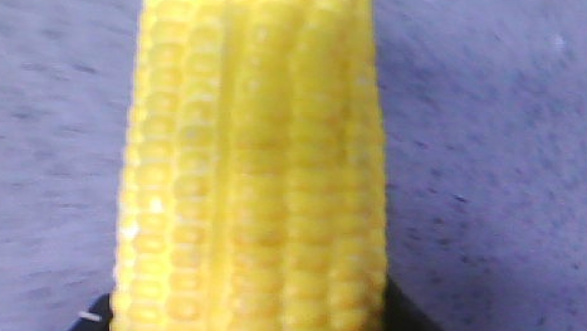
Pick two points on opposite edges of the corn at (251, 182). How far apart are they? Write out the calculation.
Real size ~ 4.6 cm
Endpoints: (122, 182), (385, 182)
Size in pixels = 385 - 122 = 263 px
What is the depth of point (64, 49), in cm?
20.6
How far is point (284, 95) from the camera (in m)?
0.10
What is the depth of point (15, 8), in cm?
20.6
